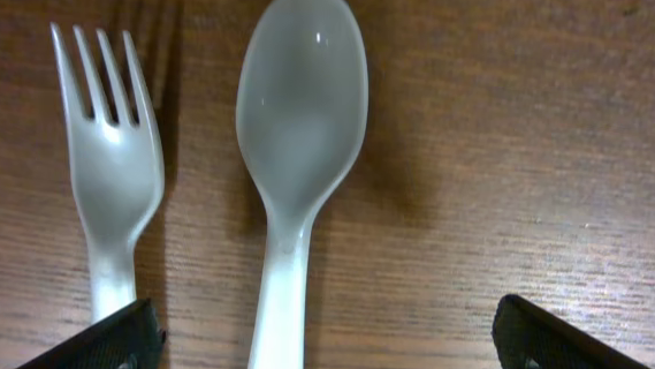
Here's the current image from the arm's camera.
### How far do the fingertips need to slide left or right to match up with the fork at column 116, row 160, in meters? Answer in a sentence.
The side-to-side move that centers the gripper on the fork at column 116, row 160 is 0.059 m left.

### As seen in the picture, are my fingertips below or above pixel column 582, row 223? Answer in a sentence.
The fingertips appear below pixel column 582, row 223 in the picture.

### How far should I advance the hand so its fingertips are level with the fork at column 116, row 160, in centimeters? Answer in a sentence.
The axial distance from the jaws to the fork at column 116, row 160 is 2.5 cm.

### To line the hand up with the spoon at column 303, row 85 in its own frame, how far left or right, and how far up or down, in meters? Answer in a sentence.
To center the spoon at column 303, row 85 on the tool axis, the gripper moves 0.007 m left and 0.053 m up.

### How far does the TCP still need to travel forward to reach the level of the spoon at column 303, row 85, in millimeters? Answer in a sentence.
Depth-wise, along the approach, the spoon at column 303, row 85 lies in front of the fingers by 26 mm.

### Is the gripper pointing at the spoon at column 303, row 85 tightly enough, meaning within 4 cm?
No.

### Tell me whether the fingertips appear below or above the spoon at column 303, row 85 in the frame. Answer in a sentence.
In the frame, the fingertips are below the spoon at column 303, row 85.

